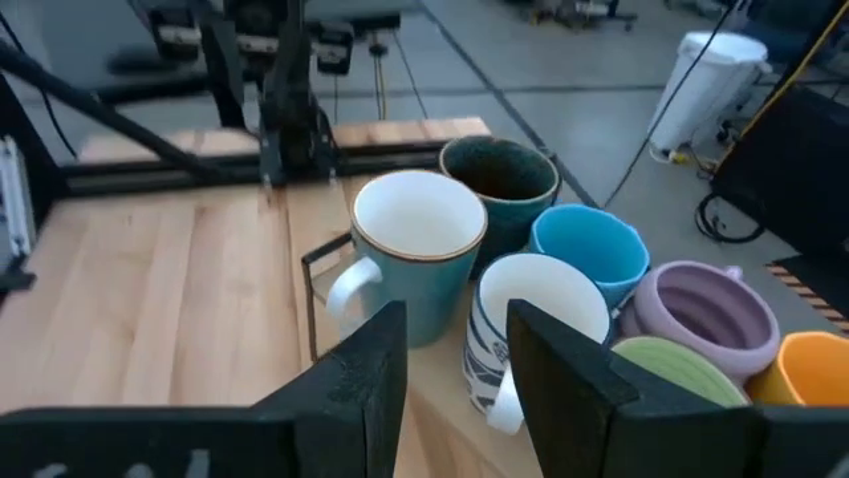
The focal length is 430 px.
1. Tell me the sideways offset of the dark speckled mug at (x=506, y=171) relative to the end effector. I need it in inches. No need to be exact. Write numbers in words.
three inches right
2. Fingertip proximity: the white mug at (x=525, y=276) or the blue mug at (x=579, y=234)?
the white mug
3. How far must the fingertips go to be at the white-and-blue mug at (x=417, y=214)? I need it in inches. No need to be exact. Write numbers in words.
eight inches
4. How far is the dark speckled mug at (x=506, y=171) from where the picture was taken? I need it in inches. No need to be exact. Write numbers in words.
sixteen inches
